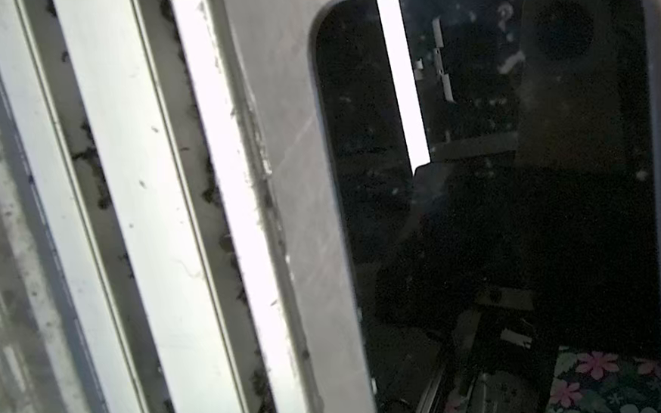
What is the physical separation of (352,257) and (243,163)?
3.4cm

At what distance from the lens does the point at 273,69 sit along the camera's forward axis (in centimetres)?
12.7

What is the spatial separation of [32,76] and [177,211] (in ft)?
0.148

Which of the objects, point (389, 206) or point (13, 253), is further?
point (13, 253)

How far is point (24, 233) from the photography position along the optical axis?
164 mm

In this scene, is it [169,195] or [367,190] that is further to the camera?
[169,195]

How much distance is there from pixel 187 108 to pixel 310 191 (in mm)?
36

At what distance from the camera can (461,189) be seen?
115 mm

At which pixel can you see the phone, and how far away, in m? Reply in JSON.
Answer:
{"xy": [488, 234], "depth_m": 0.115}

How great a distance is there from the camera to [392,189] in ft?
0.399

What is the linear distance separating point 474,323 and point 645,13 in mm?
78

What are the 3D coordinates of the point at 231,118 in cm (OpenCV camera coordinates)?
(-2.2, -2.0, 13.3)

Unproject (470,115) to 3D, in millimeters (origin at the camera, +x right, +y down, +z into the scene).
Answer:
(31, -19, 109)

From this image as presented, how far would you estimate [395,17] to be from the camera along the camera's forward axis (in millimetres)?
110

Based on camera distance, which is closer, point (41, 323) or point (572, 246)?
point (572, 246)

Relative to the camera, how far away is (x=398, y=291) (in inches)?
5.06

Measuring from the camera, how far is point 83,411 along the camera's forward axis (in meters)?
0.175

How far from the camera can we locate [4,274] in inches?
6.72
